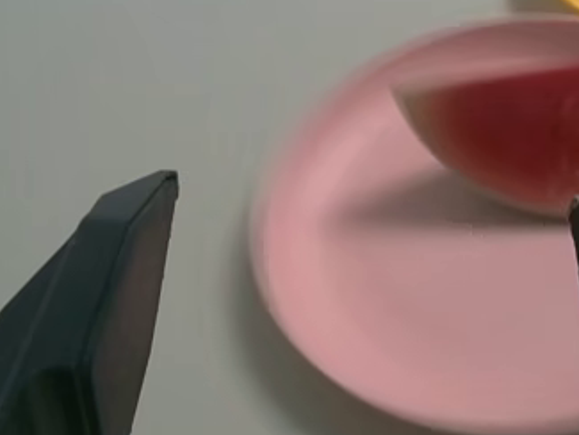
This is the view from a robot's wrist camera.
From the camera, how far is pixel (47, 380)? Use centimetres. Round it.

8 centimeters

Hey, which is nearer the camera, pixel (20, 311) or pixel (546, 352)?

pixel (20, 311)

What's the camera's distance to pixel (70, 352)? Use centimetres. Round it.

8 centimeters

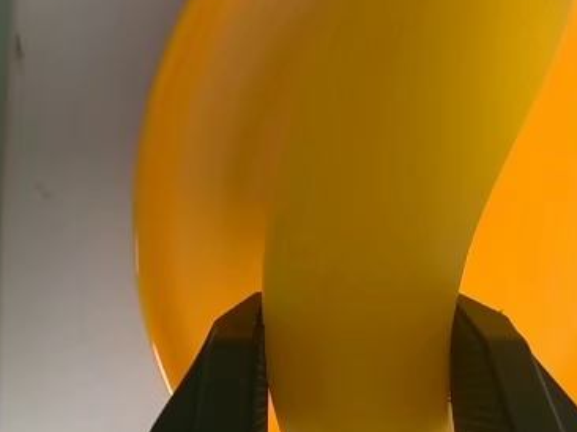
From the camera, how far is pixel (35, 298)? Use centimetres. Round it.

15 centimeters

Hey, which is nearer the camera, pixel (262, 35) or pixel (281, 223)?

pixel (281, 223)

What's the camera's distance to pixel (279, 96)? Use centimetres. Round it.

15 centimeters

